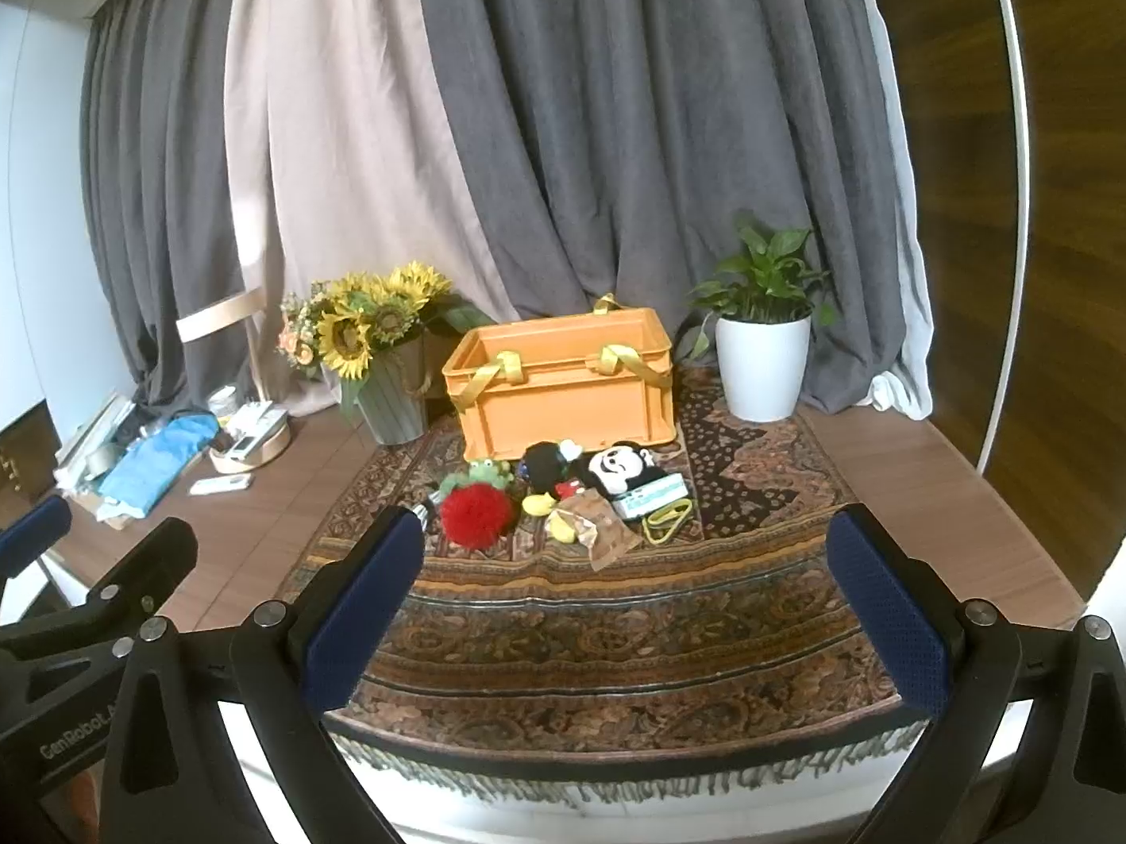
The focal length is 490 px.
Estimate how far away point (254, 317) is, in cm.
75.0
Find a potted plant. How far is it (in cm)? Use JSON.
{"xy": [761, 360], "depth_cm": 63.9}
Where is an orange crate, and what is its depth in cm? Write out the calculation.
Location: (567, 387)
Edge pixels: (448, 396), (672, 374)
Apparent span = √((672 - 448)² + (396 - 374)²) = 225 px
Physical span ≈ 28.5 cm
Depth = focal length · physical span / apparent span = 490 · 28.5 / 225 = 62.1 cm
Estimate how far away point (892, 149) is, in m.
0.56
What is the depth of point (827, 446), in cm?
60.9
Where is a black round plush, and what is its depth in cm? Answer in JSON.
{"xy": [545, 460], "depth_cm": 55.5}
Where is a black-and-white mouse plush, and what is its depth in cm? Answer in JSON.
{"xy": [615, 467], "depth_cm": 54.1}
